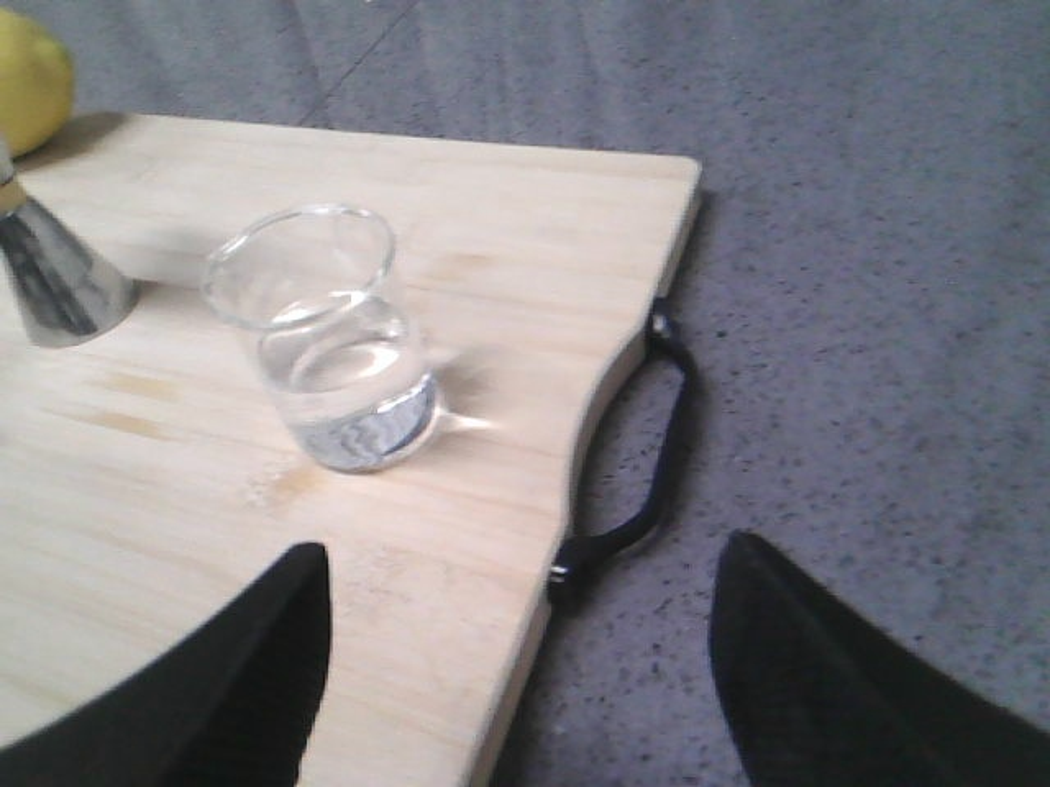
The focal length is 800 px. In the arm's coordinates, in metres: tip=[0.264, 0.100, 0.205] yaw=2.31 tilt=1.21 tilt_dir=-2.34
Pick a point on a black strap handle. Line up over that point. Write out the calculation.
Black strap handle: pixel (581, 553)
Going straight down, the gripper lands: below the picture
Gap right in the picture ≈ 0.002 m
Gap up in the picture ≈ 0.054 m
Picture right, in the arm's axes = (cos(yaw), sin(yaw)) = (cos(2.31), sin(2.31)) = (-0.674, 0.739)
Picture up, in the arm's axes = (-sin(yaw), cos(yaw)) = (-0.739, -0.674)
Move = gap right · picture right + gap up · picture up = 0.002 · (-0.674, 0.739) + 0.054 · (-0.739, -0.674) = (-0.041, -0.035) m
Target = tip + move = (0.264, 0.100) + (-0.041, -0.035) = (0.223, 0.065) m
Distance to move = √((-0.041)² + (-0.035)²) = 0.054 m
Lined up before the move (within 0.02 m)? 0.054 ≥ 0.02, so no
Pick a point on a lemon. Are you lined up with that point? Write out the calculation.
Lemon: pixel (35, 58)
Going straight down, the gripper lands: below the picture
Gap right in the picture ≈ -0.219 m
Gap up in the picture ≈ 0.304 m
Picture right, in the arm's axes = (cos(yaw), sin(yaw)) = (cos(2.31), sin(2.31)) = (-0.674, 0.739)
Picture up, in the arm's axes = (-sin(yaw), cos(yaw)) = (-0.739, -0.674)
Move = gap right · picture right + gap up · picture up = -0.219 · (-0.674, 0.739) + 0.304 · (-0.739, -0.674) = (-0.077, -0.367) m
Target = tip + move = (0.264, 0.100) + (-0.077, -0.367) = (0.187, -0.267) m
Distance to move = √((-0.077)² + (-0.367)²) = 0.375 m
Lined up (within 0.02 m)? 0.375 ≥ 0.02, so no
